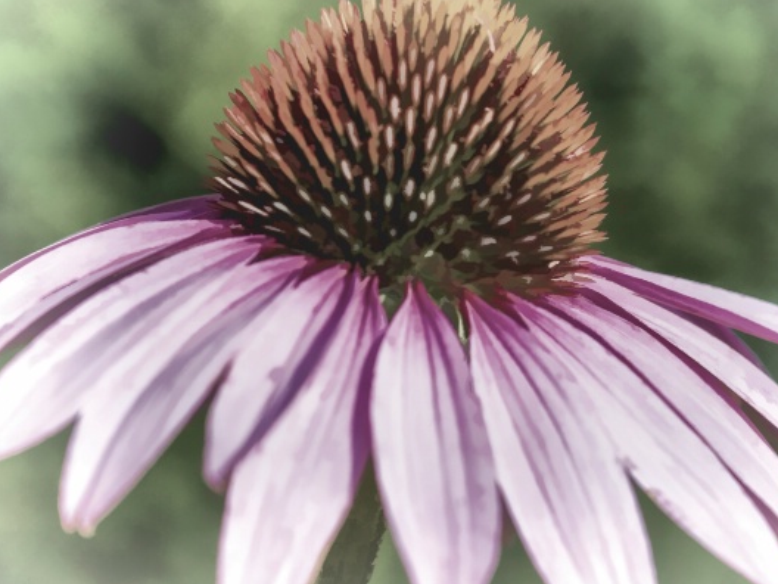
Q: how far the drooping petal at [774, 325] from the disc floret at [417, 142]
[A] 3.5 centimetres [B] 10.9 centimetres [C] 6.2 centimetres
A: [A]
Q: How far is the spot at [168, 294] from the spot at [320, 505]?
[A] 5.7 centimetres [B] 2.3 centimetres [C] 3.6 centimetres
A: [B]
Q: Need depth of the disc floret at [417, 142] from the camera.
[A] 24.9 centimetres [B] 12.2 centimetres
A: [B]
